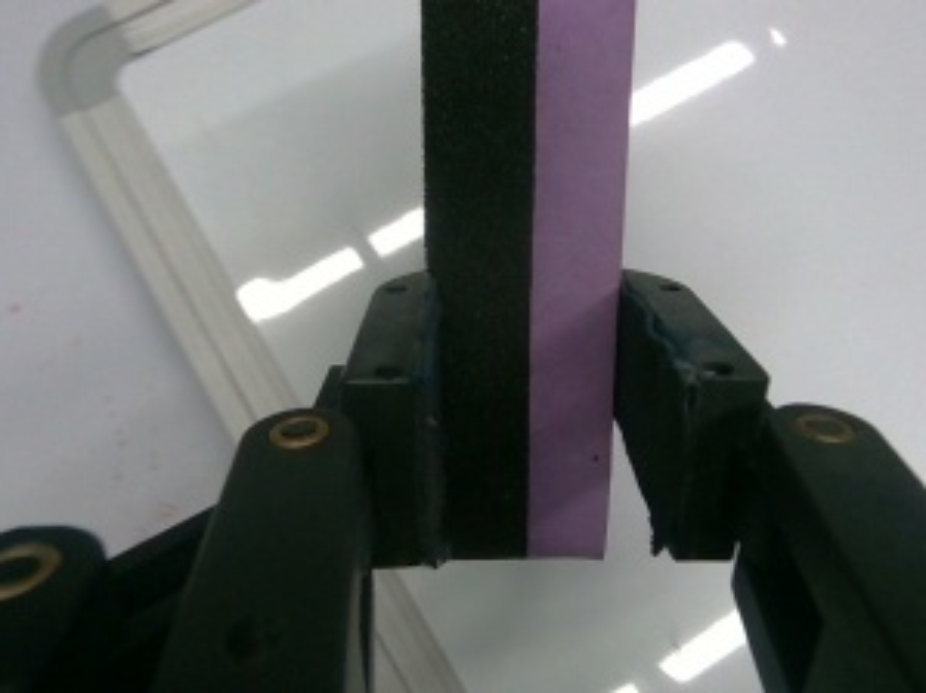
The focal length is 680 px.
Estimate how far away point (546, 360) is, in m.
0.107
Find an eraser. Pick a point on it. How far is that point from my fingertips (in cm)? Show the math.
Where the fingertips would meet: pixel (522, 343), depth ≈ 10.8 cm
Eraser: pixel (524, 264), depth ≈ 10.3 cm
Ahead = object depth - fingertip depth = 10.3 - 10.8 = -0.5 cm
Right of the fingertips ≈ 0.0 cm
Down from the fingertips ≈ -1.2 cm
Straight-line distance = √(ahead² + right² + down²) = √((-0.5)² + 0.0² + (-1.2)²) = 1.3 cm
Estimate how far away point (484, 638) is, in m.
0.154
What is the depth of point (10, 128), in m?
0.179
